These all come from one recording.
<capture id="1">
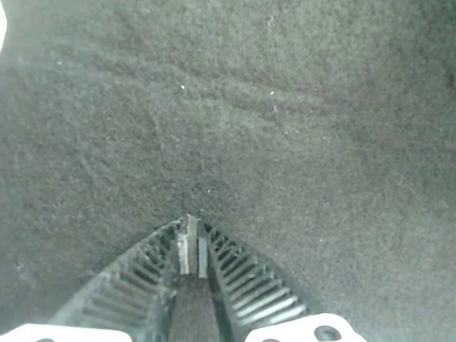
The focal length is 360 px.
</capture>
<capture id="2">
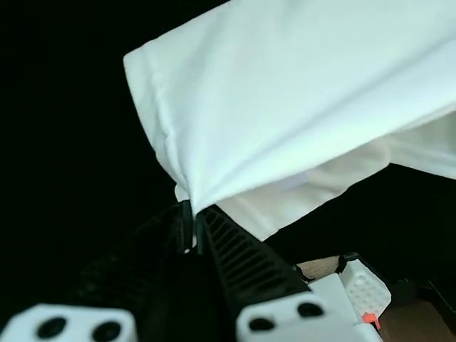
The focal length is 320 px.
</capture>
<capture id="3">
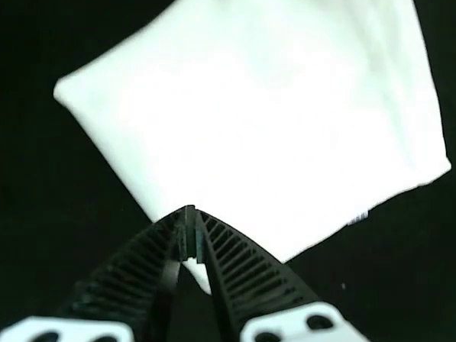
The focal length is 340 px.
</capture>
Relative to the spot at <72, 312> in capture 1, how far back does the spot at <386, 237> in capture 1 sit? It's 0.075 m deeper.
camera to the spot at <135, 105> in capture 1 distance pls Estimated at 0.144 m.
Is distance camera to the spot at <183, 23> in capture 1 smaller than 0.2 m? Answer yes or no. yes
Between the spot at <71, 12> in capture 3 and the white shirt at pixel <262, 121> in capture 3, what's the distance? About 0.138 m apart.
